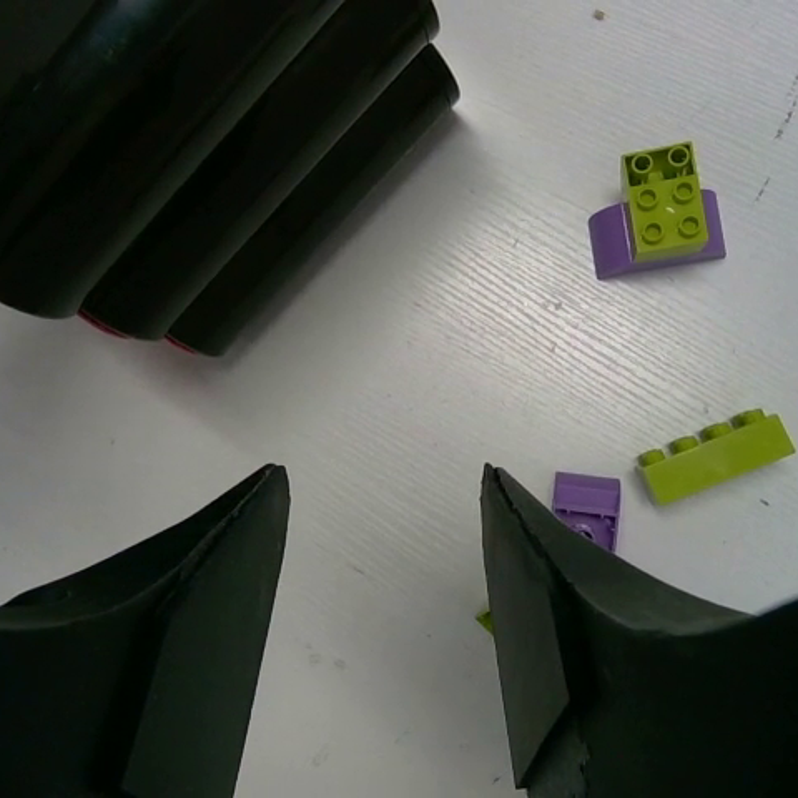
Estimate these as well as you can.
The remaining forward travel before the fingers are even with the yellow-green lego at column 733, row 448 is 0.090 metres.
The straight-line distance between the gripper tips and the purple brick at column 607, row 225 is 0.234 metres.
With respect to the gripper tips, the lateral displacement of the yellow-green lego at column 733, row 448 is 0.151 metres right.
